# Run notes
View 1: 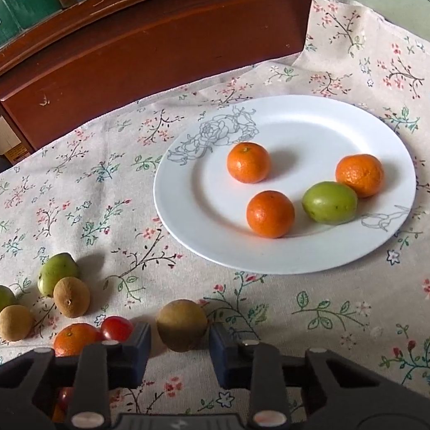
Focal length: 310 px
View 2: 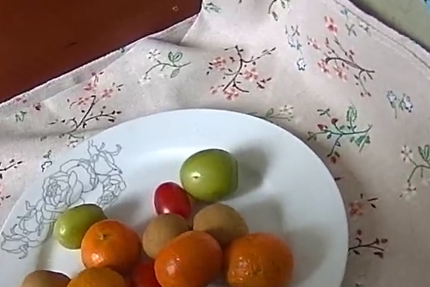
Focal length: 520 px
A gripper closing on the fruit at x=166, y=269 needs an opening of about 3cm.
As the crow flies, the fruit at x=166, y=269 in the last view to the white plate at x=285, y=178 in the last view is 9cm.
